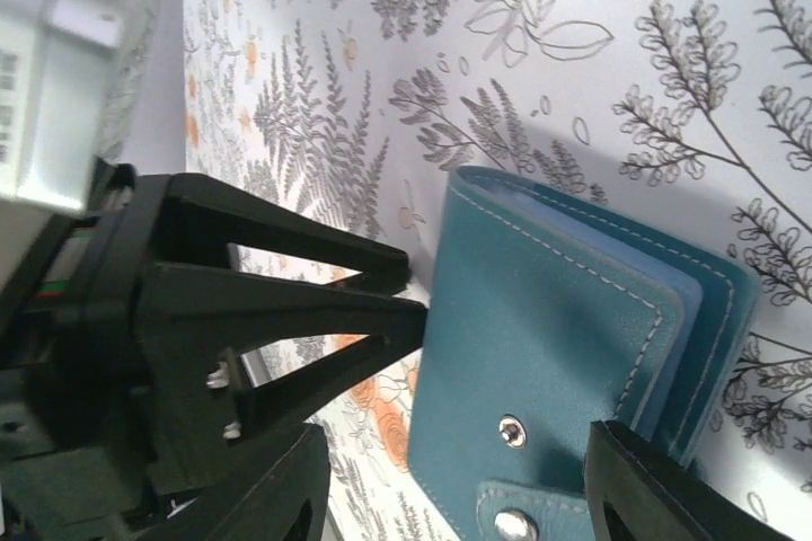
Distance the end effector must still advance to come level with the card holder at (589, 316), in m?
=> Roughly 0.012 metres.
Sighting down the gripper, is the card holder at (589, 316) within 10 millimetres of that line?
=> No.
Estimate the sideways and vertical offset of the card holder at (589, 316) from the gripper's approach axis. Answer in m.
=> Right 0.025 metres; up 0.023 metres.
